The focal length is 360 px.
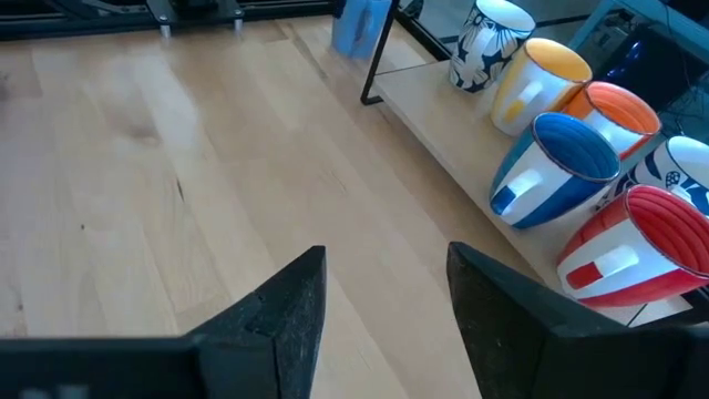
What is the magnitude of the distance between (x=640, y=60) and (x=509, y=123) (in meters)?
2.283

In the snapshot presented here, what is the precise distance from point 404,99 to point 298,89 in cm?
15.0

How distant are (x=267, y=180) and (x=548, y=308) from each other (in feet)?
1.207

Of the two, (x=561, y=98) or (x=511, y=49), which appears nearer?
(x=561, y=98)

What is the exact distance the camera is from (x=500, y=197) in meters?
0.335

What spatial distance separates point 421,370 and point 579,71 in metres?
0.384

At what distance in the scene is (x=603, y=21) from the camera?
2.295 meters

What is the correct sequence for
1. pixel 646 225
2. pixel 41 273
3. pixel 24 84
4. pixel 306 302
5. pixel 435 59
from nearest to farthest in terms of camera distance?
pixel 306 302
pixel 41 273
pixel 646 225
pixel 24 84
pixel 435 59

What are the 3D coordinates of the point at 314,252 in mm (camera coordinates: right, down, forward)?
(-11, 14, 98)

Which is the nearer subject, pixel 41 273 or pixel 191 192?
pixel 41 273

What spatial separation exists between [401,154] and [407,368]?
0.265 meters

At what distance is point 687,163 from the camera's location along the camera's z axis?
357 mm

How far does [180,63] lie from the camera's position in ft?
1.589

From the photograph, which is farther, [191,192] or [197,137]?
[197,137]

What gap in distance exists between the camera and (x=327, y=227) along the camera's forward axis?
38.9cm

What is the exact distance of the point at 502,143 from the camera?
0.474 m

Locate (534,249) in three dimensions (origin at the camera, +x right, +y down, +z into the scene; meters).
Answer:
(0.190, 0.052, 0.379)

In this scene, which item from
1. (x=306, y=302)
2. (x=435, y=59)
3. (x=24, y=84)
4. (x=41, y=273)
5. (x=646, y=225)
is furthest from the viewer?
(x=435, y=59)

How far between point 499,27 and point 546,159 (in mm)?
217

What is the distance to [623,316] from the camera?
14.19 inches

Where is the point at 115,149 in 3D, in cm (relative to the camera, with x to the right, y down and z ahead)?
(-25.5, -5.5, 38.4)

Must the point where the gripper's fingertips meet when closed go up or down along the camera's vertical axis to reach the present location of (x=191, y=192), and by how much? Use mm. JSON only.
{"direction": "up", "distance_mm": 27}

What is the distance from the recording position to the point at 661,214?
31.8 centimetres

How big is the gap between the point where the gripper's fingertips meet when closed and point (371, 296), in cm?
25.8

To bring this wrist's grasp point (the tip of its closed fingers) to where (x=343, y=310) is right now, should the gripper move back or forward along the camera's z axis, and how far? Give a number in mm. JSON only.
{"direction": "forward", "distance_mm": 232}

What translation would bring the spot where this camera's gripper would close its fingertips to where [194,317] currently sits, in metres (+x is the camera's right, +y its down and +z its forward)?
(-0.146, 0.081, 0.197)

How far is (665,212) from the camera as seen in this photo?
1.039 ft
